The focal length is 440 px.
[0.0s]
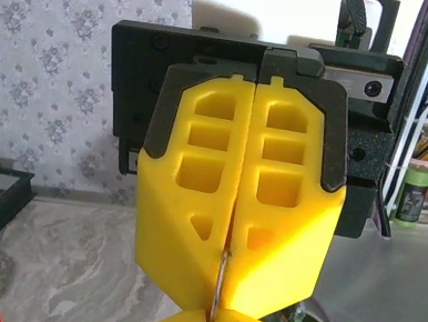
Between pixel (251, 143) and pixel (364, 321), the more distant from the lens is pixel (364, 321).
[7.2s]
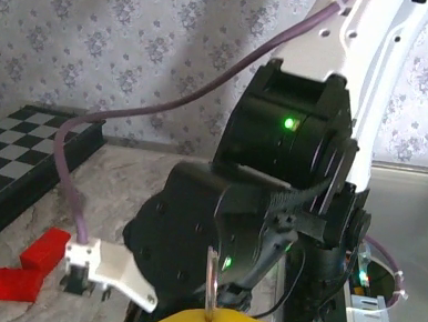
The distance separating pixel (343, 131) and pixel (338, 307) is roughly 28.5cm.
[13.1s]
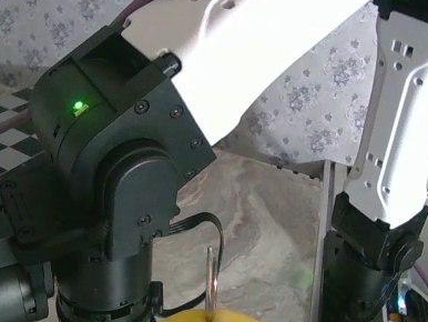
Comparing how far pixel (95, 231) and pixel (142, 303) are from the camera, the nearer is pixel (95, 231).
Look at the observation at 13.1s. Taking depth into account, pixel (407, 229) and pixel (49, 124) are 35.9cm apart.
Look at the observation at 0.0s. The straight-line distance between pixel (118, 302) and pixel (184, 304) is 51.4cm.
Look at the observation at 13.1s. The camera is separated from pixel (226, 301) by 47.7cm.
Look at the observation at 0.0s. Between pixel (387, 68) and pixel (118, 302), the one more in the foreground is pixel (387, 68).
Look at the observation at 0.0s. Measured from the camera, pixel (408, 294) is 65.2cm away.
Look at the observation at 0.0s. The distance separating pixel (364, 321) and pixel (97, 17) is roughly 60.3cm.
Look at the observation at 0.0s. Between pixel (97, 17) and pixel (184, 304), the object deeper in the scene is pixel (97, 17).
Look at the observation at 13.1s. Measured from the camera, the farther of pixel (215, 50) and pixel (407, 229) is pixel (407, 229).
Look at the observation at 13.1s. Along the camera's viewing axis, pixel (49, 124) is 19.6cm out.
